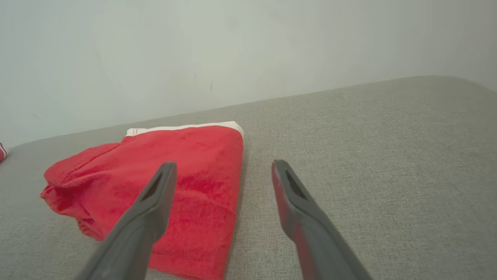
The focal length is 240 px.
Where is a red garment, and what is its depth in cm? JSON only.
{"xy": [99, 179], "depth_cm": 19.7}
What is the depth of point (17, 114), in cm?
73.4
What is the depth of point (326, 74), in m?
0.536
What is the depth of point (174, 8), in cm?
50.7
